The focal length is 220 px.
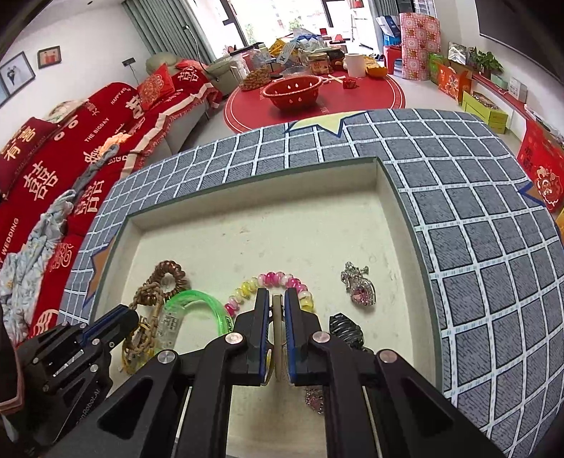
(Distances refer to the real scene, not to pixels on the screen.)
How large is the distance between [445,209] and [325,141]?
16.0 centimetres

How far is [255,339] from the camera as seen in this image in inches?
3.04

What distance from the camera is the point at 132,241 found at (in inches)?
9.09

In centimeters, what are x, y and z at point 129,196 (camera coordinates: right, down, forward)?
(-28.6, -6.6, 34.1)

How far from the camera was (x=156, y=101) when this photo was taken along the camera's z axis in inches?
58.44

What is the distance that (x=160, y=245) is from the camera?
8.72 inches

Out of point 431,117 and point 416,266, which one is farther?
point 431,117

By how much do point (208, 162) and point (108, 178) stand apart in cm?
89.0

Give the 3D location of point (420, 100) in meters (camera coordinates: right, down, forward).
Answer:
(1.104, -1.038, 1.274)

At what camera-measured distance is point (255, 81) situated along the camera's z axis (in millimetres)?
822

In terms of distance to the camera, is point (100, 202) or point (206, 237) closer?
point (206, 237)

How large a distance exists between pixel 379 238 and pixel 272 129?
0.755 ft

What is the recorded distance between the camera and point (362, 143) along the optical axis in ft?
0.764

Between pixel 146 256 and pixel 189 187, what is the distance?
0.110m

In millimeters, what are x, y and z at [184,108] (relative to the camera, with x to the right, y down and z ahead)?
(-722, -927, 1365)

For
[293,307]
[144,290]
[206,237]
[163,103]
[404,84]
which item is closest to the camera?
[293,307]

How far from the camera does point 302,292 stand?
14.2cm

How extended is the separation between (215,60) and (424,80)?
2.517m

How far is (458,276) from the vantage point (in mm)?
123

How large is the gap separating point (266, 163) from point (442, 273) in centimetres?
21.7

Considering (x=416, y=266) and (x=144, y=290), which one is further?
(x=144, y=290)

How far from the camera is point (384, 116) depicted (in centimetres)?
25.7

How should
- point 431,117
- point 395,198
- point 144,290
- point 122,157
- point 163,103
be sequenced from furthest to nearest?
point 163,103 → point 122,157 → point 431,117 → point 144,290 → point 395,198
